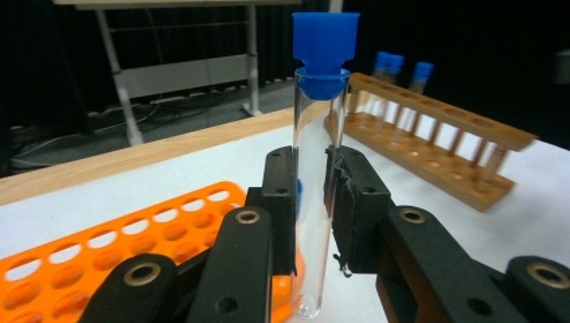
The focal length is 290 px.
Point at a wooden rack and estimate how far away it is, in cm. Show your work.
Pixel: (464, 176)
Edge pixels: (418, 175), (444, 104)
Size in the image = sqrt((444 - 418)^2 + (175 - 104)^2) = 76 px
Real size: about 8.9 cm
Depth = focal length * real size / size in the image = 290 * 8.9 / 76 = 34.0 cm
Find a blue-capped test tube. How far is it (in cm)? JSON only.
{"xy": [323, 30], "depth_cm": 6.3}
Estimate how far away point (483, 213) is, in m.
0.31
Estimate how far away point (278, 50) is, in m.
2.38
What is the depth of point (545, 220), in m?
0.31
